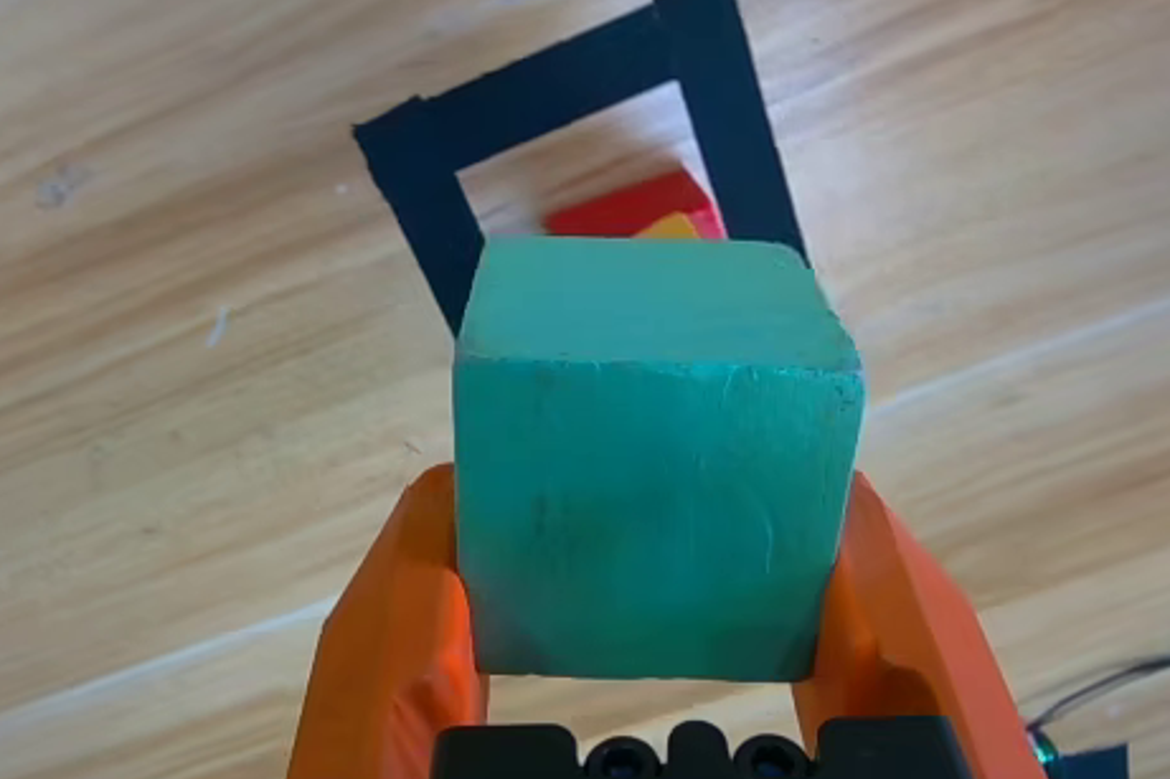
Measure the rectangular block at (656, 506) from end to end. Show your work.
Physical span ≈ 5.2 cm
Edge pixels: (653, 675), (661, 241)
Span in pixels = √((661 − 653)² + (675 − 241)²) = 434 px
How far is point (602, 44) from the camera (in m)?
0.25
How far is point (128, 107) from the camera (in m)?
0.25
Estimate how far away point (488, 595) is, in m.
0.11
